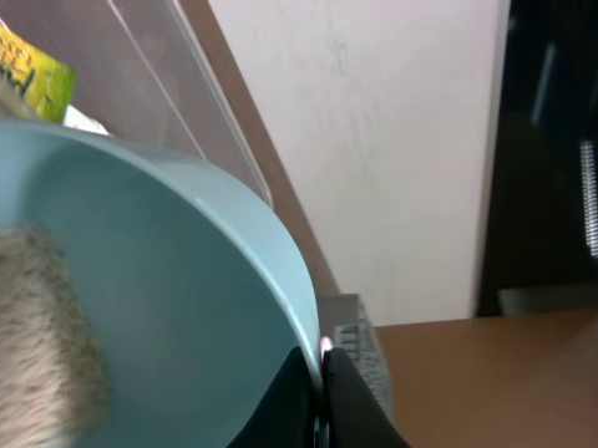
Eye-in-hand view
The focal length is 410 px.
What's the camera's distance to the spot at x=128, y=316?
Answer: 0.142m
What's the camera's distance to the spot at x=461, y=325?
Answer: 1.238m
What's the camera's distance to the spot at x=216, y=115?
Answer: 0.274m
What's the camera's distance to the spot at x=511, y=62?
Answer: 0.622m
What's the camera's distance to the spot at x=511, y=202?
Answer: 0.865m
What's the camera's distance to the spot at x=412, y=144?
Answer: 0.666m
